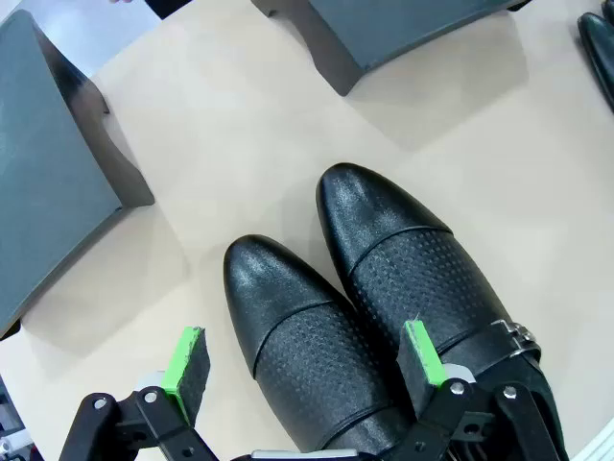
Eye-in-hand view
Depth to the spot at pixel 213,70, please. [centimetres]
28.5 cm
Tell me how far into the scene the shoes at 385,278 sits, measured from the camera. [centimetres]
20.1 cm
What's the range from the camera to the can at 427,265? [centimetres]
Not in the image
